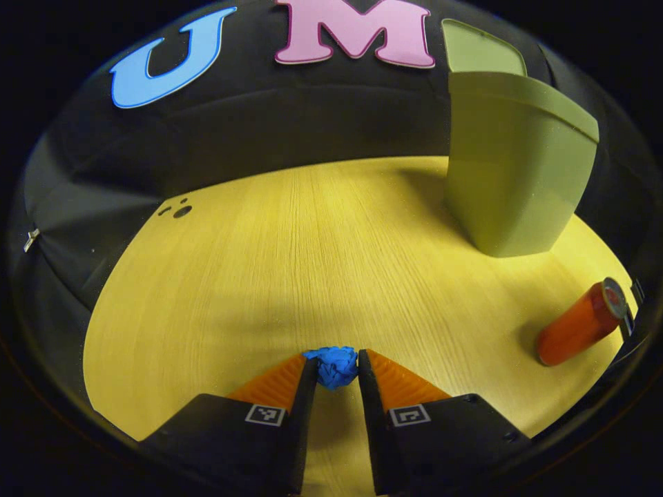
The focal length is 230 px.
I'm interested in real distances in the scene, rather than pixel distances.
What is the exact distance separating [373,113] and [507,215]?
0.393 m

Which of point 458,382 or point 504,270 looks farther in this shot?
point 504,270

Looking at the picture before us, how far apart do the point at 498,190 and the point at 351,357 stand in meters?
0.258

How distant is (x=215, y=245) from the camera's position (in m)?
0.327

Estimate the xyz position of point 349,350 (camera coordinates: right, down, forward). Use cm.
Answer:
(1.3, 8.0, 13.8)

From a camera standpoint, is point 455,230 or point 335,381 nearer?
point 335,381

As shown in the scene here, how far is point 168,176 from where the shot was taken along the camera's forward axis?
17.29 inches

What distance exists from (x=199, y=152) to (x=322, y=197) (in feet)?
1.090

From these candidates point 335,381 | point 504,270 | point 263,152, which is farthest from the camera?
point 263,152

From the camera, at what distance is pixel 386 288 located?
236mm

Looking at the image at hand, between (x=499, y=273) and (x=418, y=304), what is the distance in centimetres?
13.3

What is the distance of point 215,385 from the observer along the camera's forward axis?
0.156 meters

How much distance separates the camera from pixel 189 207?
1.491 ft

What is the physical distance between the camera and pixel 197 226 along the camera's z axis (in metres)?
0.381

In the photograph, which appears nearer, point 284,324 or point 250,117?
point 284,324

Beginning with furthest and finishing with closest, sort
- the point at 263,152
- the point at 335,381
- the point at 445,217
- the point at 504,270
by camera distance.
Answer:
the point at 263,152, the point at 445,217, the point at 504,270, the point at 335,381

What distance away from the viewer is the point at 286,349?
0.189 metres

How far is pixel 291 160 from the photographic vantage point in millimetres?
504

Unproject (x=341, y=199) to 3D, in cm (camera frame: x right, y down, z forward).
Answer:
(1.8, -10.0, 39.1)

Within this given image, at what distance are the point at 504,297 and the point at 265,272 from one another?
0.303 m

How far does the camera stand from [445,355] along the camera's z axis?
0.541 ft

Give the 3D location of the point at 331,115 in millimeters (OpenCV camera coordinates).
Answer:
(0, -337, 411)

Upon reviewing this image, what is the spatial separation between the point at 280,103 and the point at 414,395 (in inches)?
20.86
